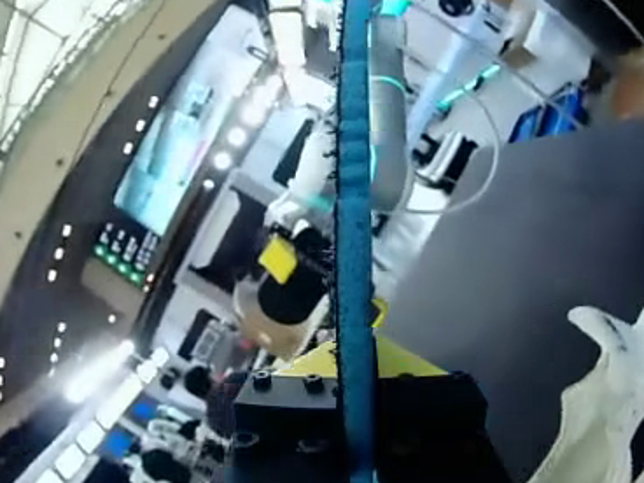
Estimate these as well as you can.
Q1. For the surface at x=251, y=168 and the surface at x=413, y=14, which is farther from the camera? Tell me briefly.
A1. Looks like the surface at x=251, y=168.

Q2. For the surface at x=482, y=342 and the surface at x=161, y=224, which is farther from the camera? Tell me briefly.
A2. Looks like the surface at x=161, y=224.

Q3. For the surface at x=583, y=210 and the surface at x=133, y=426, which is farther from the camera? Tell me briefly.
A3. Looks like the surface at x=133, y=426.

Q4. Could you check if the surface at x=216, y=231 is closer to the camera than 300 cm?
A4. no

